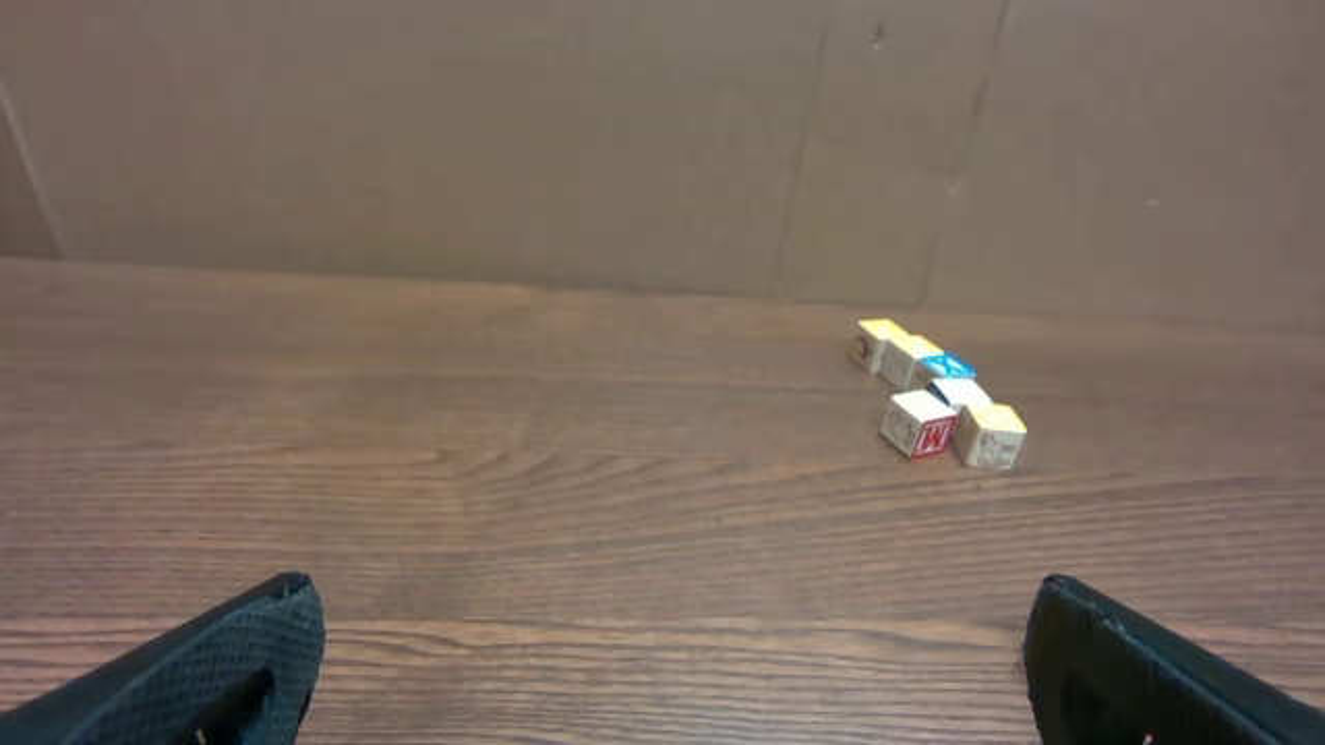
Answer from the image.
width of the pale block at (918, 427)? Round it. 4 cm
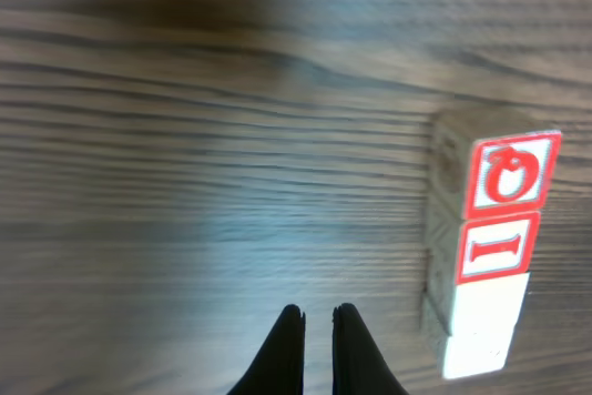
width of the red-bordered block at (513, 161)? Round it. 3 cm
